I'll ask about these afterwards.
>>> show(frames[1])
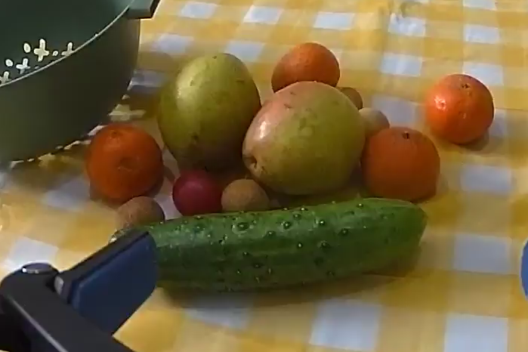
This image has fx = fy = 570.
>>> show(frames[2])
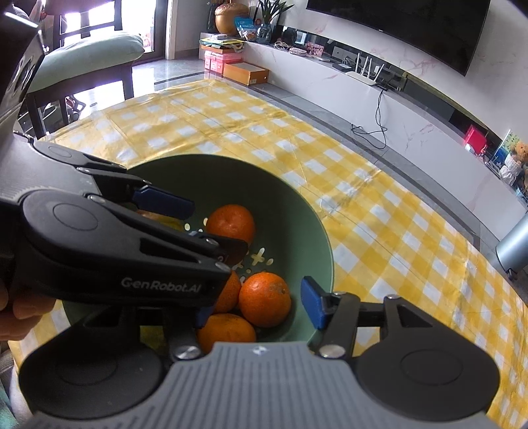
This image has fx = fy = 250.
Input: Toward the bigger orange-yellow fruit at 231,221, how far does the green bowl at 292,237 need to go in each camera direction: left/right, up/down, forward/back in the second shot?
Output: left 5.4 cm; up 1.4 cm; forward 0.6 cm
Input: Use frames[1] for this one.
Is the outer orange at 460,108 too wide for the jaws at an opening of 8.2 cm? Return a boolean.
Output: false
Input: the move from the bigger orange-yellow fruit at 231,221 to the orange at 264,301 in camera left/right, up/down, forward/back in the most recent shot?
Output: right 2.9 cm; down 6.0 cm; back 4.6 cm
